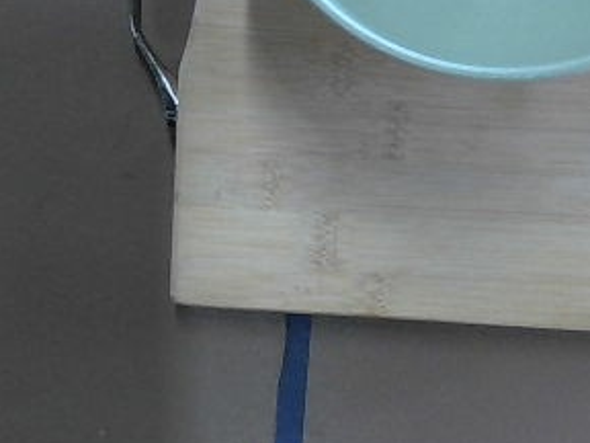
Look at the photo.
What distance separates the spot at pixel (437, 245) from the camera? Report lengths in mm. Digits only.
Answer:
319
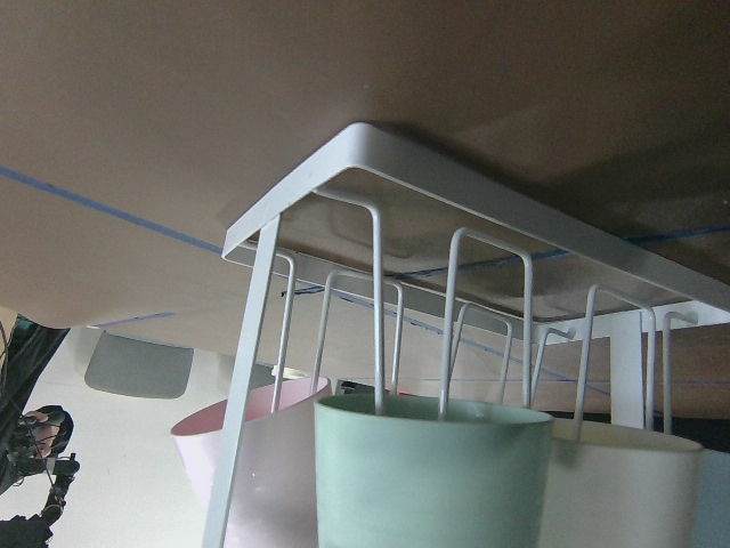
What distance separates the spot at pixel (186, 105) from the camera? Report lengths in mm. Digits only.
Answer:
163
